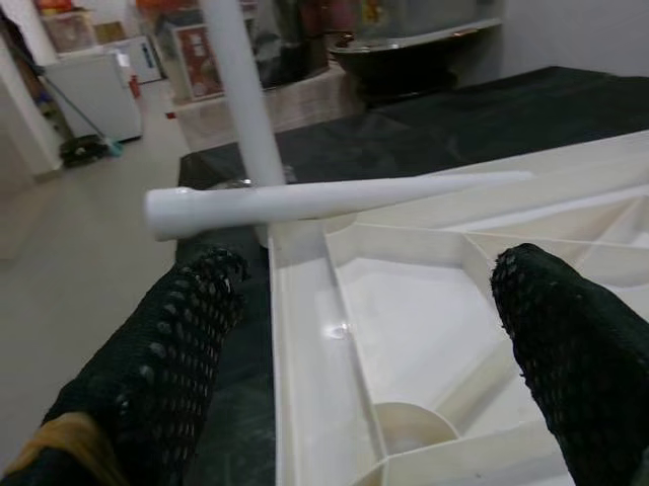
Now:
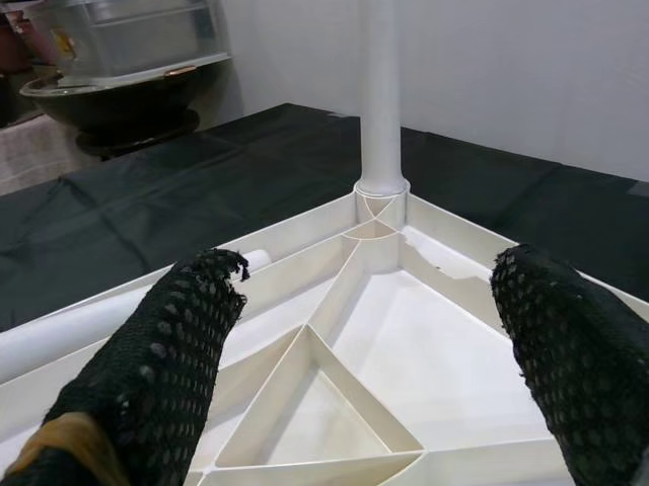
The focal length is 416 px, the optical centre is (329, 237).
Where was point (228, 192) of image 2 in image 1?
[523, 126]
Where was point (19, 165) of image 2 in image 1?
[306, 109]
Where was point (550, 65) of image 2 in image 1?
out of view
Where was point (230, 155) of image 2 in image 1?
[512, 102]
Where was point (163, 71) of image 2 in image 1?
[448, 33]
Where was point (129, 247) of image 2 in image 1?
[454, 152]
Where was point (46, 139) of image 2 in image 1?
[326, 90]
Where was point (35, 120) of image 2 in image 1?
[323, 75]
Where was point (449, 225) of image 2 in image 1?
out of view
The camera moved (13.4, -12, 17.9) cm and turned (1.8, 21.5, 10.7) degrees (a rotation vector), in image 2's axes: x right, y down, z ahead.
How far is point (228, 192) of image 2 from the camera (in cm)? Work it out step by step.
Match in image 1: (523, 126)
Lens distortion: small
Corrected for the turn = (523, 126) rotated by (-1.8, -21.5, -10.7) degrees = (335, 132)
Parallax in x = 335 - 228 = 107 px
Pixels from centre = 335 - 329 = 6 px
Depth = (focal length * move right - pixels from centre * move ahead) / parallax = (416 * 13.4 - 6 * 17.9) / 107 = (5574.4 - 107.4) / 107 = 5467 / 107 = 51.1 cm
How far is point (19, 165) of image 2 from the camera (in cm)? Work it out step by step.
Match in image 1: (306, 109)
Lens distortion: small
Corrected for the turn = (306, 109) rotated by (-1.8, -21.5, -10.7) degrees = (114, 133)
Parallax in x = 114 - 19 = 95 px
Pixels from centre = 114 - 329 = -215 px
Depth = (focal length * move right - pixels from centre * move ahead) / parallax = (416 * 13.4 - (-215) * 17.9) / 95 = (5574.4 - (-3848.5)) / 95 = 9422.9 / 95 = 99.2 cm
